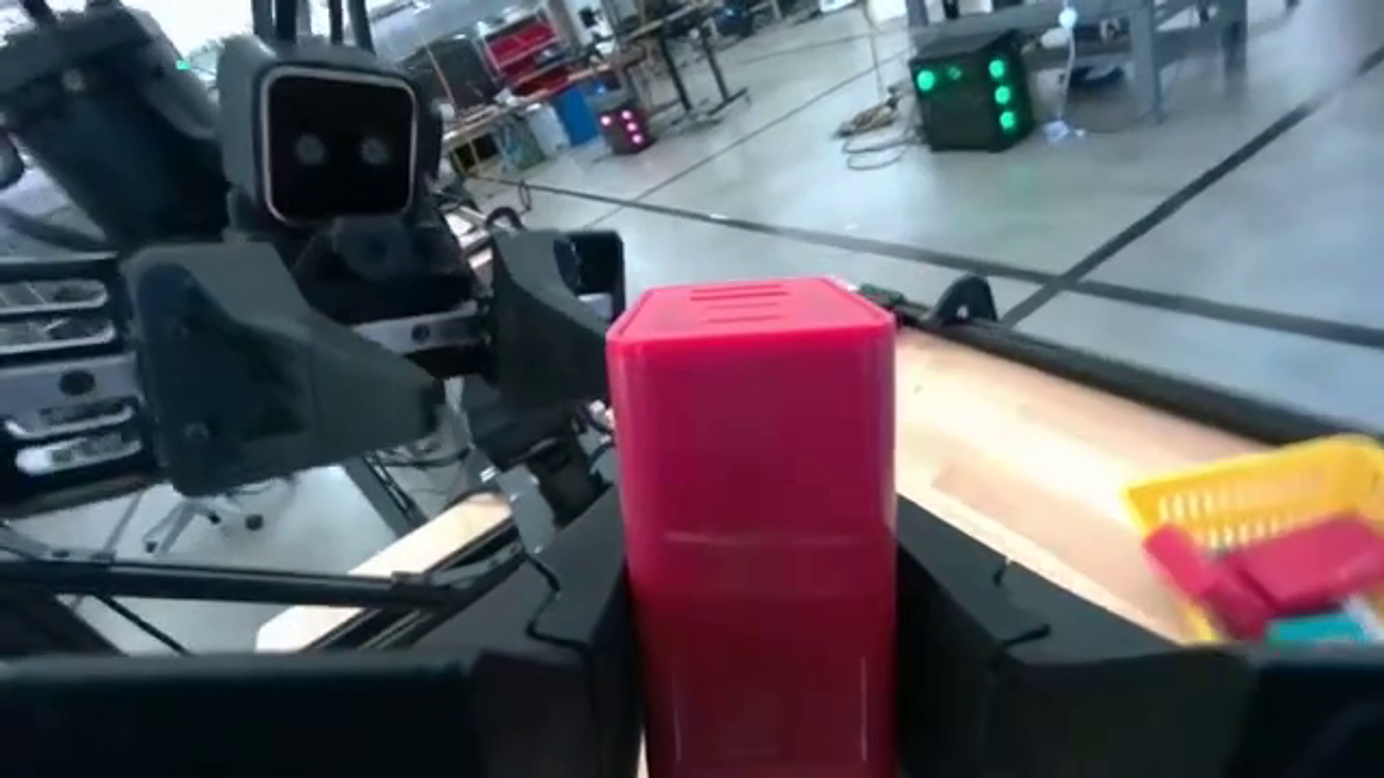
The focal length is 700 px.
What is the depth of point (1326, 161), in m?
2.17
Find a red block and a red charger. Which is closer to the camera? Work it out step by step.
Red block: at (751, 364), depth ~ 6.5 cm
Red charger: at (1207, 582), depth ~ 31.9 cm
Depths: 6.5 < 31.9
Closer: red block
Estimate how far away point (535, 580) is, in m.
0.07
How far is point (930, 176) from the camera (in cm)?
333.2
